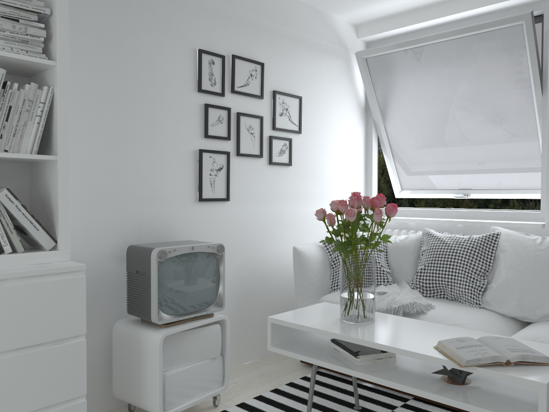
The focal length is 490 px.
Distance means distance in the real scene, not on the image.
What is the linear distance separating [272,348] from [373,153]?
230 centimetres

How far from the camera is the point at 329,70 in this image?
3779 mm

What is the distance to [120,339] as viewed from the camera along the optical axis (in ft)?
7.74

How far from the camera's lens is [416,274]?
313 cm

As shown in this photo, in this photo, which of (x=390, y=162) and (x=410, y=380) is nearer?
(x=410, y=380)

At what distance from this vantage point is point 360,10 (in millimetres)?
3687

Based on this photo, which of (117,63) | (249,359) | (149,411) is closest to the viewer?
(149,411)

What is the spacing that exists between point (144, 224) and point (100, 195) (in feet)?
0.97

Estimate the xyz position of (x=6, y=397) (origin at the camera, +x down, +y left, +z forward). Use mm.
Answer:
(675, 944, 1722)

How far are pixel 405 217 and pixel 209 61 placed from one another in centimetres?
192

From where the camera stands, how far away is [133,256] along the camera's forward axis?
2.34 meters

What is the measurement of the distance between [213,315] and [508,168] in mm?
2522

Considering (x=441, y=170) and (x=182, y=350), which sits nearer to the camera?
(x=182, y=350)

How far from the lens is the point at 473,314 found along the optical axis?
8.68 feet

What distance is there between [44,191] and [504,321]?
7.83ft

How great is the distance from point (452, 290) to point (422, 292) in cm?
19

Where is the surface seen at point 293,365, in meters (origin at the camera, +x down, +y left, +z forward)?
(1.03, -0.12, 3.14)

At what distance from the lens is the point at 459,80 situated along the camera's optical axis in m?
3.54

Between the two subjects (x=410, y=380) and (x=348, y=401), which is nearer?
(x=410, y=380)

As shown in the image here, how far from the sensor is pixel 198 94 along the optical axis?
2.86m

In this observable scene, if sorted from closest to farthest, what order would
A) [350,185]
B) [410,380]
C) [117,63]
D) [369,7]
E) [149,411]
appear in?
[410,380], [149,411], [117,63], [369,7], [350,185]

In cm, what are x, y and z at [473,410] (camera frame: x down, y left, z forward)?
(70, -68, 167)

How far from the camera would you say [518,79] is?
330 centimetres
